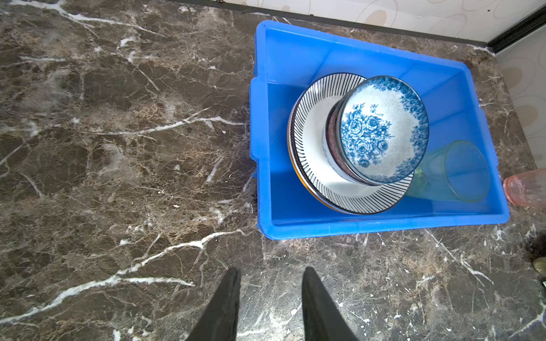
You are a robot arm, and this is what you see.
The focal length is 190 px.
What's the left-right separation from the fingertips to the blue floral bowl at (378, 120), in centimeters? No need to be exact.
Just about 15 centimeters to the right.
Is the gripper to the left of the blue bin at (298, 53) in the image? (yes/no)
yes
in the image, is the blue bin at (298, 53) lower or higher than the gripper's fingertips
The blue bin at (298, 53) is higher in the image.
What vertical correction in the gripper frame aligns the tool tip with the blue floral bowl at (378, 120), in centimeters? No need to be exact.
The gripper should go 3 centimeters up.
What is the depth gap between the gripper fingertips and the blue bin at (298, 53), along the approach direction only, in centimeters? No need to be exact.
25 centimeters from the fingertips.
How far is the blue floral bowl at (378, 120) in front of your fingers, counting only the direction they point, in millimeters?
Around 203 millimeters forward.
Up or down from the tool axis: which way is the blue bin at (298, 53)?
Move the gripper up.
